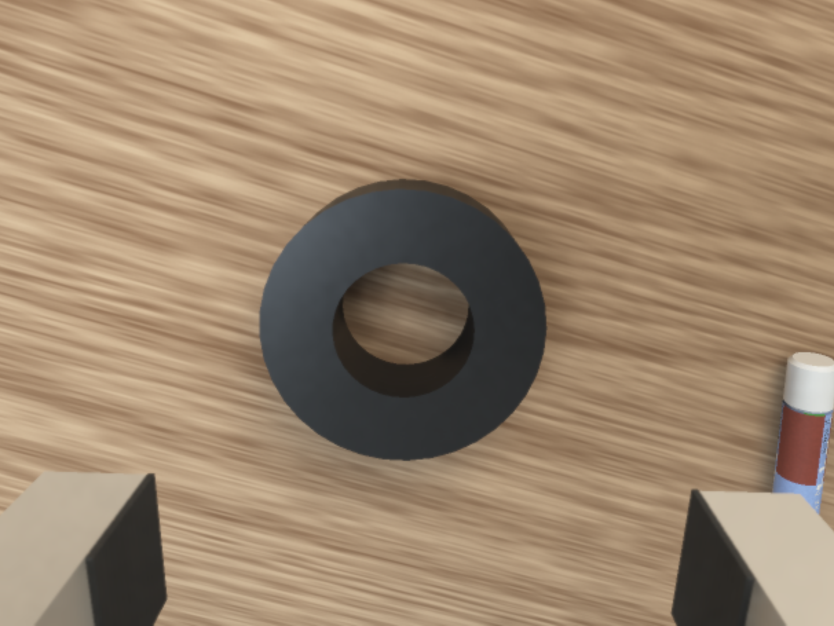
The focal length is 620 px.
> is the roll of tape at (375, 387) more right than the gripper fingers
no
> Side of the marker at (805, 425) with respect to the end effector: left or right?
I'm going with right.
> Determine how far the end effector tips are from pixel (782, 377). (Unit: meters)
The fingertips are 0.12 m from pixel (782, 377).
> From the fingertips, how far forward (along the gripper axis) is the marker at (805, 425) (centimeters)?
7 cm along the approach axis.
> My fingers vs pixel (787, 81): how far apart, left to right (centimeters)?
I'd say 9 cm right.
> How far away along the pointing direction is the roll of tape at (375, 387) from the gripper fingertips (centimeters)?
6 cm along the approach axis.
